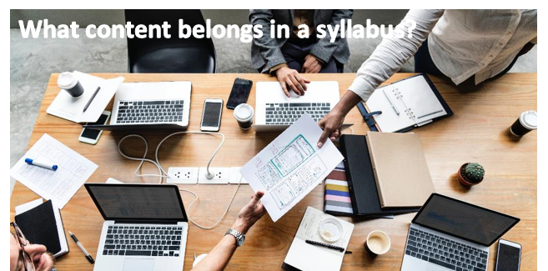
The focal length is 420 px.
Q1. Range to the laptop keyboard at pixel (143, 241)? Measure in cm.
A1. 128.8

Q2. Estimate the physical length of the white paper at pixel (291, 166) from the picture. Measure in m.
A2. 0.293

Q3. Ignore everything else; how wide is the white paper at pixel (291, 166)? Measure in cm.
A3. 19.6

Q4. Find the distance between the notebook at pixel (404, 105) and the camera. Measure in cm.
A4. 151.3

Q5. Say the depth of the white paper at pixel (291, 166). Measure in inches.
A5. 52.0

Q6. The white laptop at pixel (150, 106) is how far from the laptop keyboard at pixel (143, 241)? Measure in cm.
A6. 48.1

